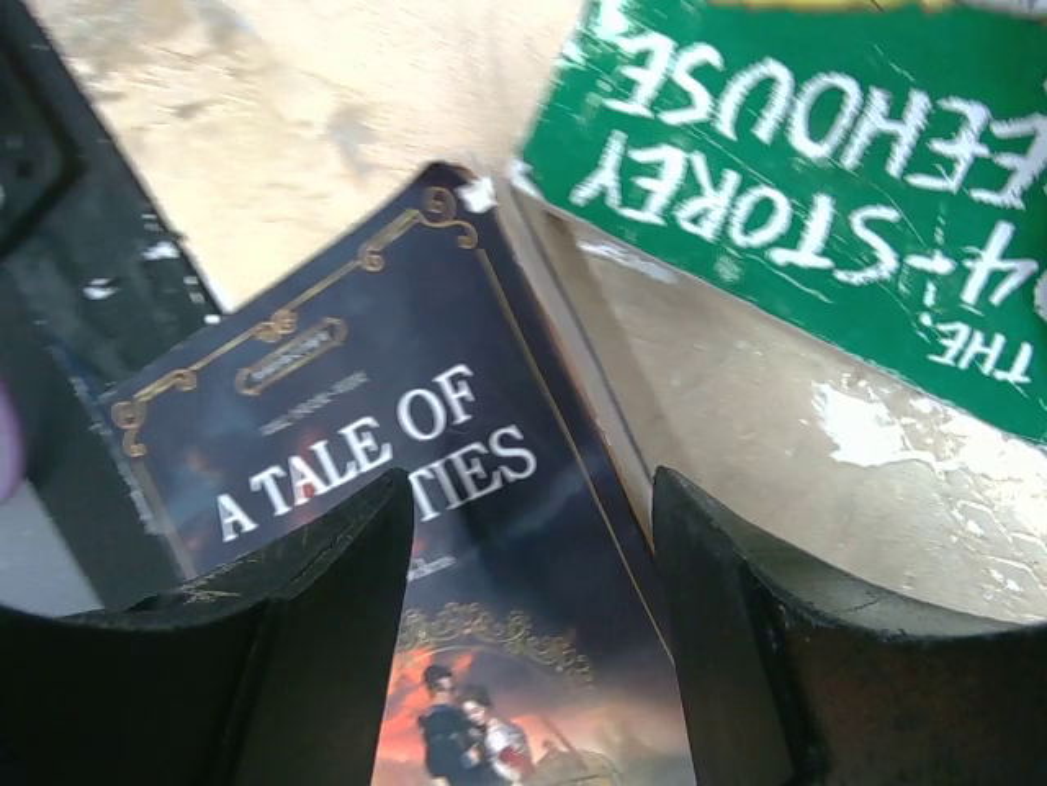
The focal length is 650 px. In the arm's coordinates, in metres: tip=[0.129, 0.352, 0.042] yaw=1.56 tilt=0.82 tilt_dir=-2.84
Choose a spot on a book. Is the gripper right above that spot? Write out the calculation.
Book: at (401, 351)
Spot straight below the gripper: (546, 469)
Gap right in the image ≈ -0.039 m
Gap up in the image ≈ 0.029 m
Image right, in the arm's axes = (cos(yaw), sin(yaw)) = (cos(1.56), sin(1.56)) = (0.011, 1.000)
Image up, in the arm's axes = (-sin(yaw), cos(yaw)) = (-1.000, 0.011)
Move = gap right · image right + gap up · image up = -0.039 · (0.011, 1.000) + 0.029 · (-1.000, 0.011) = (-0.029, -0.039) m
Goal = tip + move = (0.129, 0.352) + (-0.029, -0.039) = (0.100, 0.313) m
Length of the move = √((-0.029)² + (-0.039)²) = 0.049 m
Lined up (within 0.02 m)? 0.049 ≥ 0.02, so no
